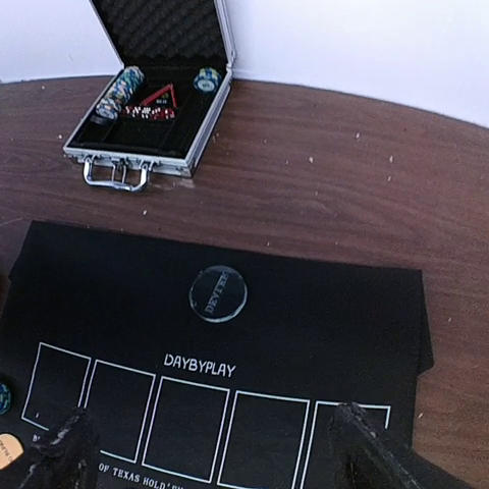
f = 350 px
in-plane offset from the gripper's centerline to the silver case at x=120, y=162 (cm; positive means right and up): [-12.0, +0.8]
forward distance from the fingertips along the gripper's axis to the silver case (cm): 39.0
